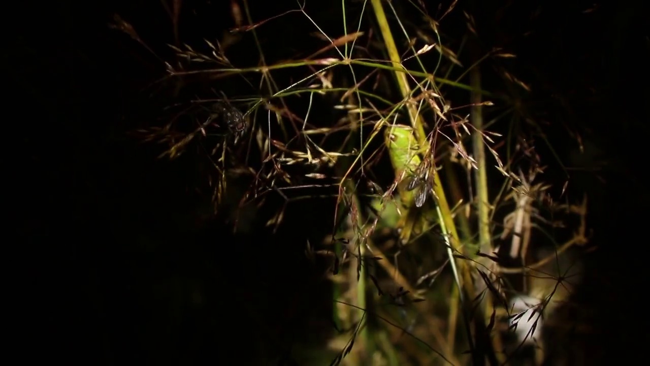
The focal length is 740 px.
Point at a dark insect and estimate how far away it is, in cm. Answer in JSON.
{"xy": [422, 182], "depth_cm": 12.2}
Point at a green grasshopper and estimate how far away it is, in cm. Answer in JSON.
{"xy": [410, 175], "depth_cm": 12.5}
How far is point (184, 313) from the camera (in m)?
0.163
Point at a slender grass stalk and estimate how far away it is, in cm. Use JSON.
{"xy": [482, 198], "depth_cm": 14.6}
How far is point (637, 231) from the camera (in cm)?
16.5
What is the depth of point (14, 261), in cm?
15.7
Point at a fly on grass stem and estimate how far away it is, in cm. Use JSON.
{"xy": [228, 118], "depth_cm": 12.5}
